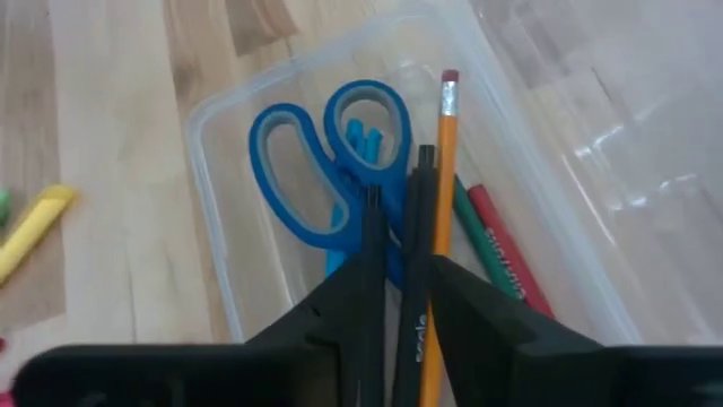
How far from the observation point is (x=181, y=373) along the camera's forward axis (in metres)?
0.036

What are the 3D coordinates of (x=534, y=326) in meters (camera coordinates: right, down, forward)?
(0.030, 0.021, 0.065)

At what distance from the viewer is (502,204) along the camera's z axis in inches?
6.55

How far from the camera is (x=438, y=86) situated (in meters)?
0.186

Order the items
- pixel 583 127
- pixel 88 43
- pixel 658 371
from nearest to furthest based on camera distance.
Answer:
pixel 658 371
pixel 583 127
pixel 88 43

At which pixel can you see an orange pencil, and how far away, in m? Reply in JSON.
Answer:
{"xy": [444, 180], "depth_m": 0.149}

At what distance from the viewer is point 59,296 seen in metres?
0.209

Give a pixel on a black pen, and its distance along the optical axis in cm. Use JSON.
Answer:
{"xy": [419, 226], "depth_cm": 14.5}

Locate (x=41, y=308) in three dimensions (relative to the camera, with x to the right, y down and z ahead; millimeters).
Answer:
(-185, 58, 209)

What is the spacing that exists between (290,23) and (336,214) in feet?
0.413

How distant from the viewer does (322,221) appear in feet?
0.601

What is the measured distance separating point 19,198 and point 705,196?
14.53 inches

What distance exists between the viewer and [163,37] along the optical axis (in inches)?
9.33

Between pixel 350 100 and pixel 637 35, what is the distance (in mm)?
137

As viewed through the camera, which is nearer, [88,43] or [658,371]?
[658,371]

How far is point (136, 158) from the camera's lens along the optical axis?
219mm

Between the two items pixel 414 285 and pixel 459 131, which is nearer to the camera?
pixel 414 285

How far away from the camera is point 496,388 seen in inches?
2.55

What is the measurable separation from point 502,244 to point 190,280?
0.156 m
